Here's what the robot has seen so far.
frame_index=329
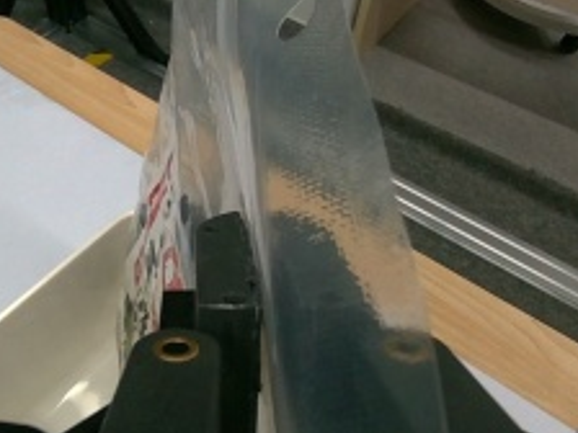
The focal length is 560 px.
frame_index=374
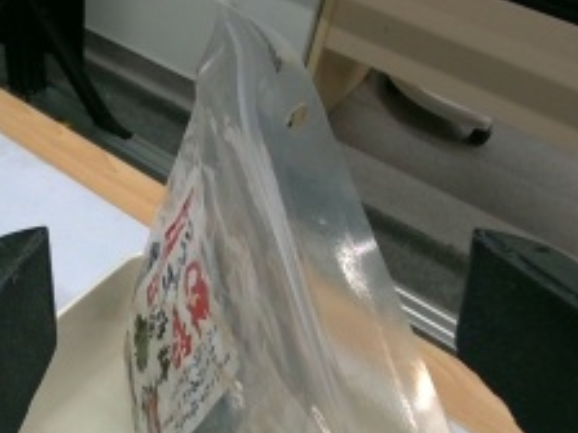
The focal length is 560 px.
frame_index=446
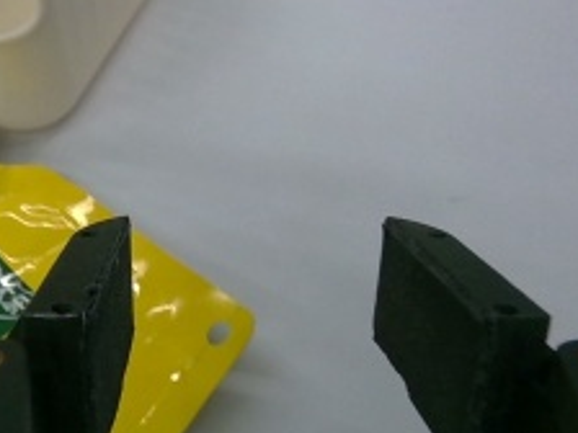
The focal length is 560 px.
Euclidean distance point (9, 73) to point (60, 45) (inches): 0.8
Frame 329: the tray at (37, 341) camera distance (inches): 10.2
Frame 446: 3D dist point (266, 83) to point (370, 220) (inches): 3.1
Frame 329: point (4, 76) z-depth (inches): 18.1
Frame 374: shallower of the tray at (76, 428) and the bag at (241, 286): bag
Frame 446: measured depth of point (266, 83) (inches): 9.5
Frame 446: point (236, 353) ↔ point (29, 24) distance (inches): 4.8
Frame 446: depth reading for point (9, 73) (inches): 7.1
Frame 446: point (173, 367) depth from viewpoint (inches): 5.6
